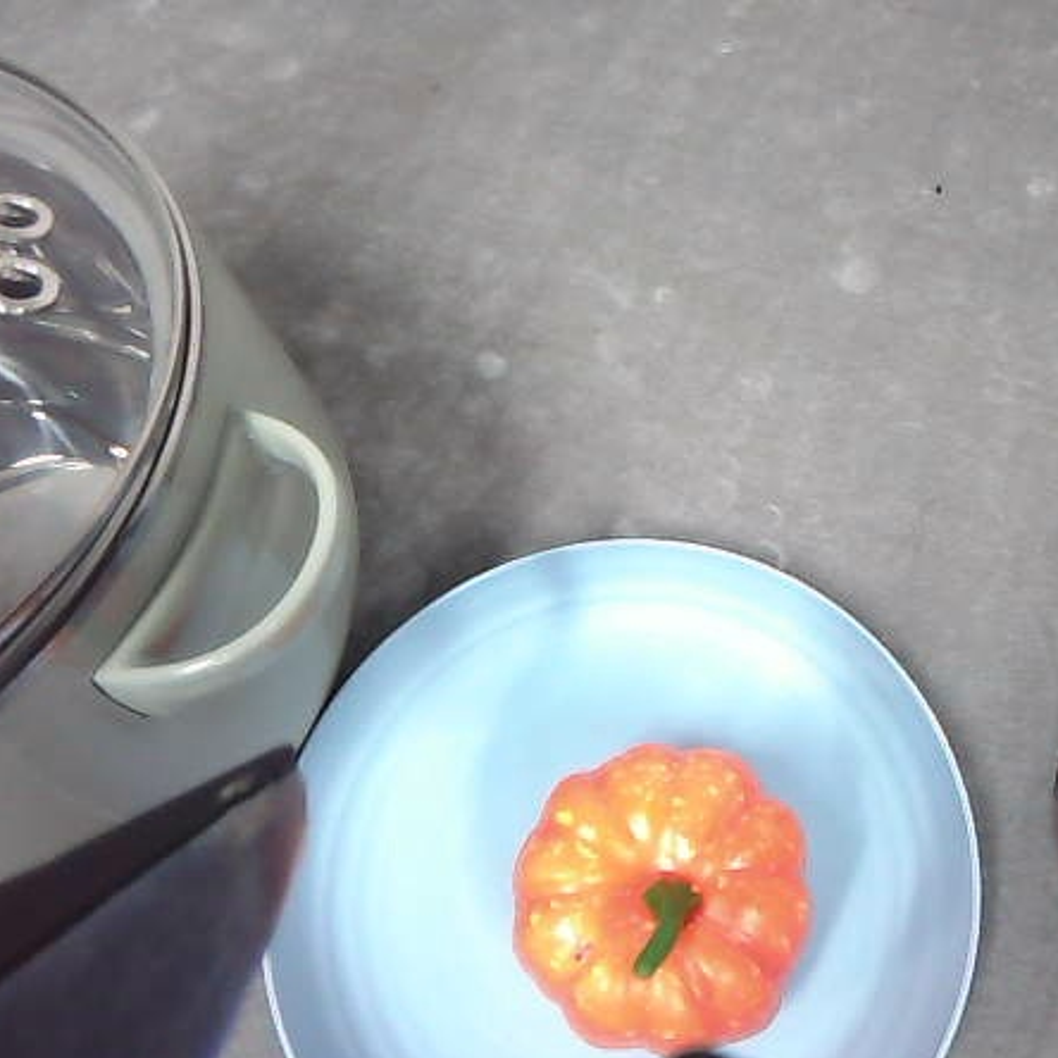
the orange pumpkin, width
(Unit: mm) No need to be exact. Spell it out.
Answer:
seventy-two millimetres
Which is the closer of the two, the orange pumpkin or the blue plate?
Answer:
the orange pumpkin
